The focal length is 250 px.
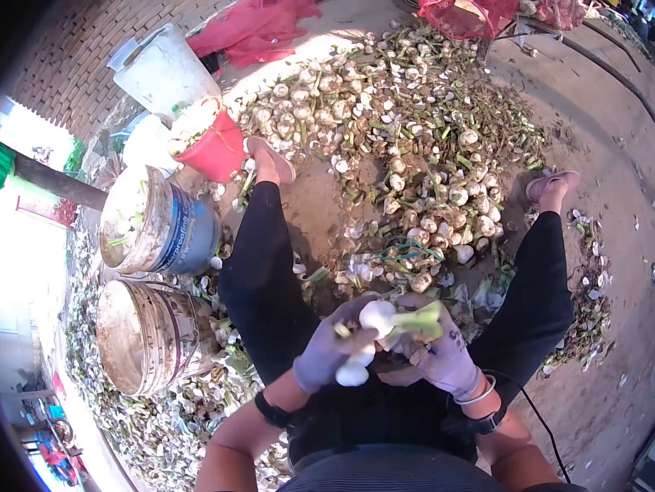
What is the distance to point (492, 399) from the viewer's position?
253mm

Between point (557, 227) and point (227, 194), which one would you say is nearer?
point (557, 227)

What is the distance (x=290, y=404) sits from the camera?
313mm

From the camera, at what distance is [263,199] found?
2.202 feet

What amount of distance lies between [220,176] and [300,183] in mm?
343

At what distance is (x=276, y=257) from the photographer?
1.828 feet

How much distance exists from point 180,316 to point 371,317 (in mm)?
560

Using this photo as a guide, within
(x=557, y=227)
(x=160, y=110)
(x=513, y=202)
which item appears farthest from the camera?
(x=160, y=110)

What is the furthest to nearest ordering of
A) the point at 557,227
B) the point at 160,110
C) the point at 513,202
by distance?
1. the point at 160,110
2. the point at 513,202
3. the point at 557,227

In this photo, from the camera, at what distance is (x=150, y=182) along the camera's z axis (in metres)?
0.529

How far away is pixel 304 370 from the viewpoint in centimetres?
31.5

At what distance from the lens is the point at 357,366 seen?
1.035 feet

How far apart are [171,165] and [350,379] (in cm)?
119.4

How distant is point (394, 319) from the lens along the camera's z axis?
0.304 metres

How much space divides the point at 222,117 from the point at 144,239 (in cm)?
45.3

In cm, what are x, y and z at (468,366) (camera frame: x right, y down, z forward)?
(17.6, 15.4, 26.0)

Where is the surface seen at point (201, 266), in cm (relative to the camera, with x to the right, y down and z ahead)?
(-45.3, 7.1, 82.3)

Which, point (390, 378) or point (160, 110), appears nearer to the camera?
point (390, 378)

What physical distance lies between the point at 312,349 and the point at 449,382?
0.188 metres

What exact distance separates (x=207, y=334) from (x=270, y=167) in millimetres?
542

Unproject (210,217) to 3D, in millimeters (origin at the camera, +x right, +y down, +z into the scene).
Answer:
(-410, -101, 815)

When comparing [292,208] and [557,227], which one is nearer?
[557,227]

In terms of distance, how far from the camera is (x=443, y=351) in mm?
266
